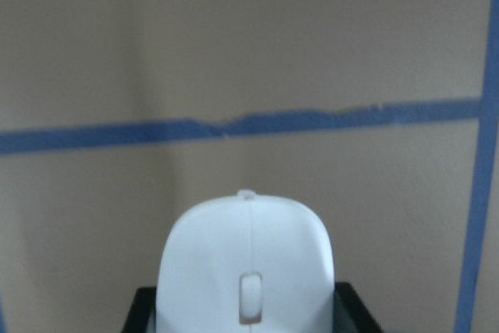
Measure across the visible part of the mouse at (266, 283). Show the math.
Physical size ≈ 5.3 cm
Opposite edges: (158, 283), (334, 283)
Size in the image = 334 − 158 = 176 px
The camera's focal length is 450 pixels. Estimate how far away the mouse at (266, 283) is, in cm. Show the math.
Distance from the camera = focal length × physical size / size in the image = 450 × 5.3 / 176 = 13.6 cm
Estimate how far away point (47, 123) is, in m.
0.187
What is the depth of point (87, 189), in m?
0.197
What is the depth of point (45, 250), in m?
0.204
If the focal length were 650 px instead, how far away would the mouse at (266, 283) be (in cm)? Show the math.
Distance from the camera = focal length × physical size / size in the image = 650 × 5.3 / 176 = 19.6 cm
